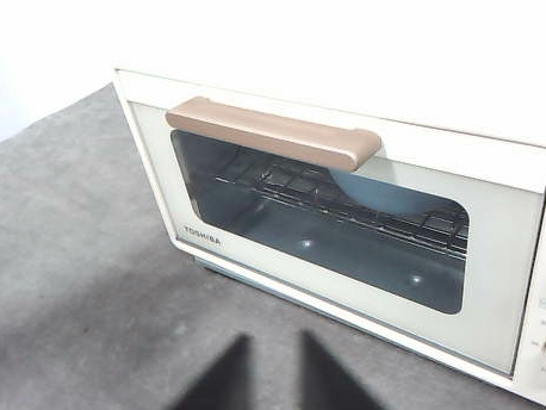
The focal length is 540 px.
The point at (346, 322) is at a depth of 40 cm.
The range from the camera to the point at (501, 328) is 31 cm.
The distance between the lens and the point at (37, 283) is 51 cm.
